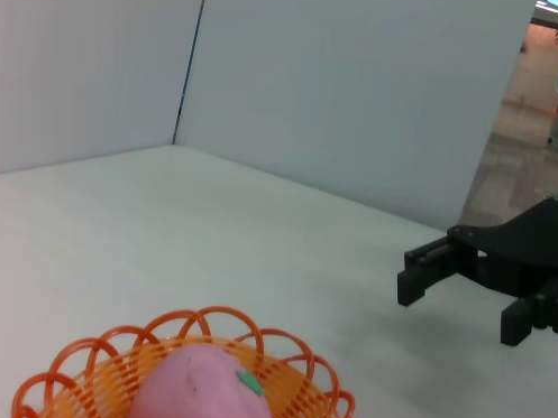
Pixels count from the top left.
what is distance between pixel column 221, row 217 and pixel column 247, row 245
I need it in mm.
65 mm.
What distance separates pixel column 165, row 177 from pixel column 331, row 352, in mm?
342 mm.
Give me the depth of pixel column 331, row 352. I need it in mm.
436 mm.
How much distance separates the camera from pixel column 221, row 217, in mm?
636 mm.
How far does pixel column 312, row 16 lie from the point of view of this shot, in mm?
781 mm.
